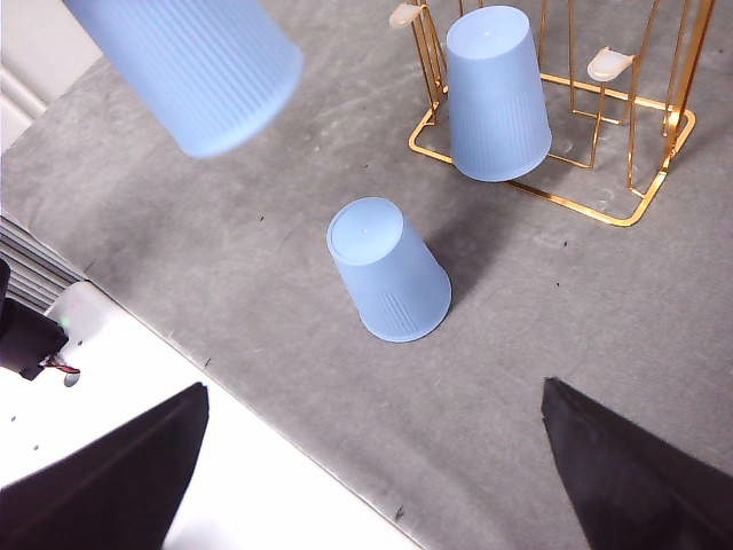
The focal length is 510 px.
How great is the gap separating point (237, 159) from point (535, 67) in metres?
0.358

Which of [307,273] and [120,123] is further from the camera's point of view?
[120,123]

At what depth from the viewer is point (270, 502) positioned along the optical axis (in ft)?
1.298

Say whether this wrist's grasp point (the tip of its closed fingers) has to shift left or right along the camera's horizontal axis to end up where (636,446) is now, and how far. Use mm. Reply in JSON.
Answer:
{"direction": "right", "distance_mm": 43}

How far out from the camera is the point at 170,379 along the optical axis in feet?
1.568

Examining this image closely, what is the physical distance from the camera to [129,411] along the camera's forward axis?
1.553 ft

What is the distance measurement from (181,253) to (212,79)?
39.1 centimetres

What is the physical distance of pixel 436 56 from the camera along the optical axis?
0.511 metres

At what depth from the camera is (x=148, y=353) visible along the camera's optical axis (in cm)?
50.0

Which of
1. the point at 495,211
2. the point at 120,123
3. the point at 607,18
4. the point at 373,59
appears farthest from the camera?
the point at 120,123

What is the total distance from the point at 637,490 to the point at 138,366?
0.494 m

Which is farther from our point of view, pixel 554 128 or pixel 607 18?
pixel 607 18

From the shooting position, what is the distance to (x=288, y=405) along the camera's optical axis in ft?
1.411

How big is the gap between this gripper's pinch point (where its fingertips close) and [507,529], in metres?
0.271

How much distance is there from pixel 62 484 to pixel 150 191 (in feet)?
1.951

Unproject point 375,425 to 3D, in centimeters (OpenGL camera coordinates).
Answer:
(0.0, -11.8, -39.9)

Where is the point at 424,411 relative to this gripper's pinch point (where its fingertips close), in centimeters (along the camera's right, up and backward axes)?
(3.6, -7.6, -27.0)

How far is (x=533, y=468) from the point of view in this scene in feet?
1.156

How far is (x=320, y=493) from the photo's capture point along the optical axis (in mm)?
387

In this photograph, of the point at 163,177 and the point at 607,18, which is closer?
the point at 607,18

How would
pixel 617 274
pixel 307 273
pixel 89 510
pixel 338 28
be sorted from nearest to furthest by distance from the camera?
pixel 89 510, pixel 617 274, pixel 307 273, pixel 338 28

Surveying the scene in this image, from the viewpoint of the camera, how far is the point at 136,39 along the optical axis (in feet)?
0.604

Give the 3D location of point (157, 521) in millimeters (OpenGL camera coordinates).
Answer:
(-42, -48, -100)

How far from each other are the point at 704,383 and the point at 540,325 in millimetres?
111

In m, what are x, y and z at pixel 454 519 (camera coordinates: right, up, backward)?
(0.053, -0.167, -0.352)

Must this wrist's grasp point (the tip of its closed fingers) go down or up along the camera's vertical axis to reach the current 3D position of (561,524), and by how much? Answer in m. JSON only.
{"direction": "down", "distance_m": 0.131}

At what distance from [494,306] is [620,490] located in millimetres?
331
